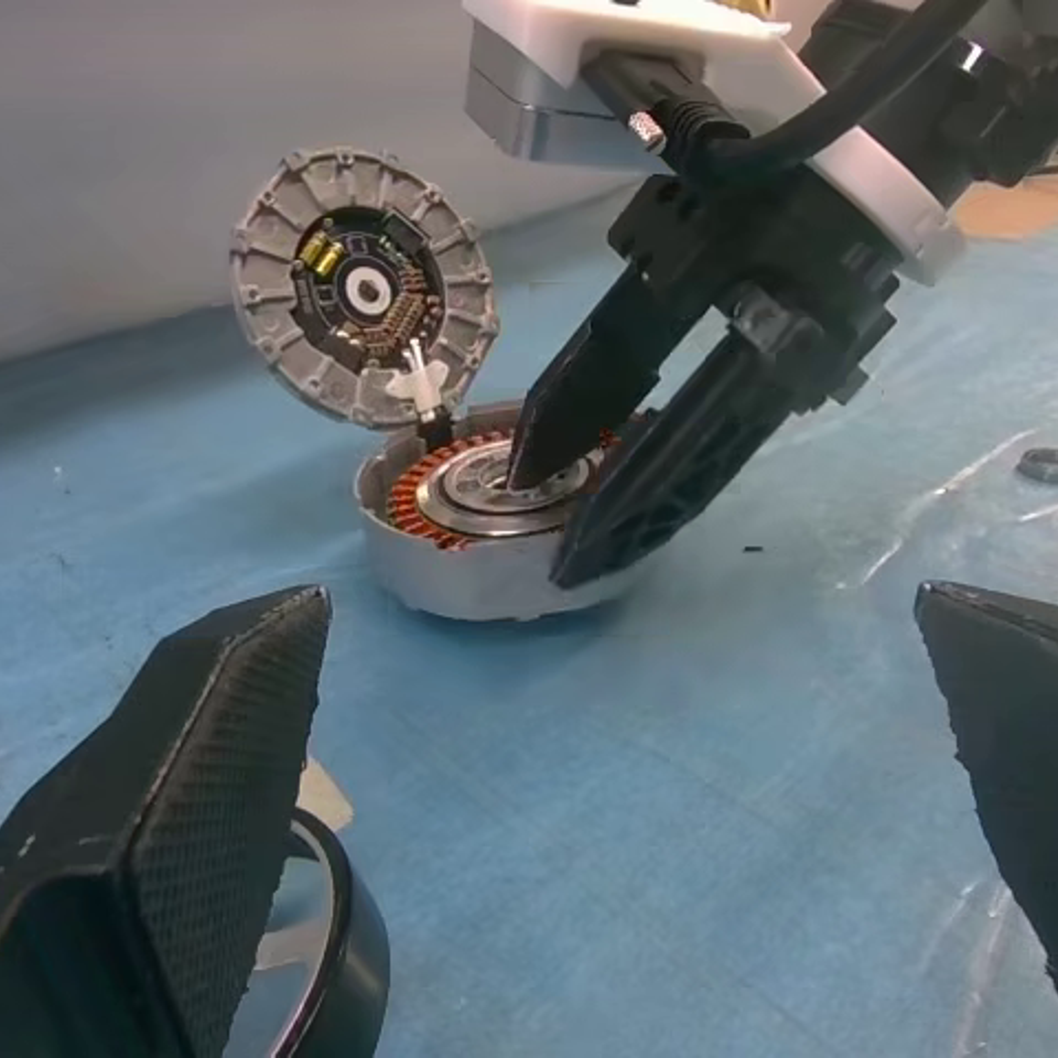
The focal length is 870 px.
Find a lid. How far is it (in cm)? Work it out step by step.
Position in the image: (360, 276)
Opposite edges: (250, 211), (477, 367)
Apparent span = √((477 - 250)² + (367 - 211)²) = 275 px
True span ≈ 8.5 cm
Depth = focal length × true span / apparent span = 870 × 8.5 / 275 = 26.9 cm
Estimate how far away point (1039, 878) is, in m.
0.079
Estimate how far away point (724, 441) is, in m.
0.188
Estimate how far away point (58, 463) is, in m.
0.376
